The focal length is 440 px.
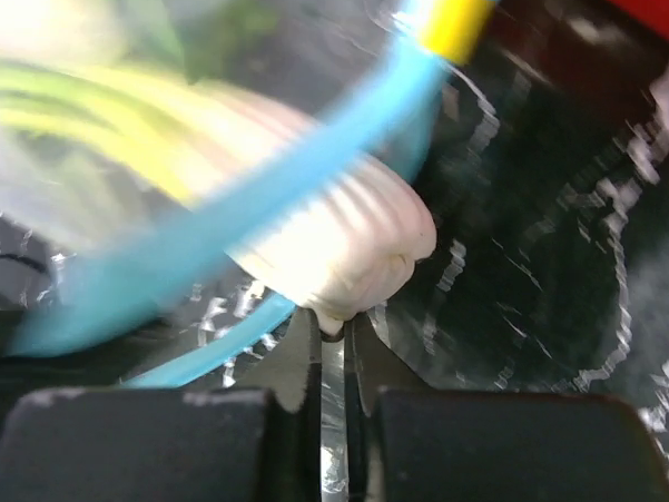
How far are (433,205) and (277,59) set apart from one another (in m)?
0.093

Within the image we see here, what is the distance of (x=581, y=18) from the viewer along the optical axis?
13.6 cm

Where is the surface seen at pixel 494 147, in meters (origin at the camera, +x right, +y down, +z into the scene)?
(0.056, -0.036, 0.152)

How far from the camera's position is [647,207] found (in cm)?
13.2

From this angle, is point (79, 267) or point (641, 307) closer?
point (641, 307)

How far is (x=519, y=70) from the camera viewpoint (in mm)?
146

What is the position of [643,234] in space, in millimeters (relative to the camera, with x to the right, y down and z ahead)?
(97, -5, 133)

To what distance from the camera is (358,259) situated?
0.122m

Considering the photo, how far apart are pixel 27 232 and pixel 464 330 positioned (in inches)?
11.69

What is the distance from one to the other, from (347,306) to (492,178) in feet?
0.236

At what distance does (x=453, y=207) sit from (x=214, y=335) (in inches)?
5.38

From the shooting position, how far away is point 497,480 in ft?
0.097

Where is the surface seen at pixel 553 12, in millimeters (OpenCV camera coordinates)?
(71, -77, 140)

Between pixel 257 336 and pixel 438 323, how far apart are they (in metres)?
0.083

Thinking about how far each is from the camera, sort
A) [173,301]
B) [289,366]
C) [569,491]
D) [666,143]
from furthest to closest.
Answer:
[173,301], [666,143], [289,366], [569,491]

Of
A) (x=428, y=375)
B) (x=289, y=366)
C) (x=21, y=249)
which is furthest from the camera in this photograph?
(x=21, y=249)

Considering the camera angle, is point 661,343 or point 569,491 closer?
point 569,491

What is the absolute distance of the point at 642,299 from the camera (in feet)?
0.443

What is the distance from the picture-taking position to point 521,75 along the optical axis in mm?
146

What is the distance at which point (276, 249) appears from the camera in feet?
0.444

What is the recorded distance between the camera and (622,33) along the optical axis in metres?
0.132

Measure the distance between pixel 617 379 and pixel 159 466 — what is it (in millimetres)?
154

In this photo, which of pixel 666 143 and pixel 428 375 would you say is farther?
pixel 428 375
